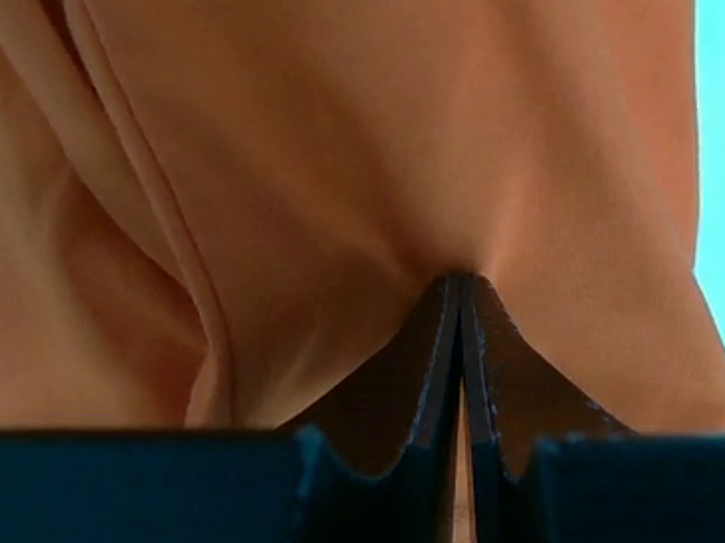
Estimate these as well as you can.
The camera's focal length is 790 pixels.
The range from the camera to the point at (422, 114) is 13.1cm.
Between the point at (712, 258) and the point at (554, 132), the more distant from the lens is the point at (712, 258).
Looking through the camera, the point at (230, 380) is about 14.7cm away.
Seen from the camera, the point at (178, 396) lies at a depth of 15.3cm.
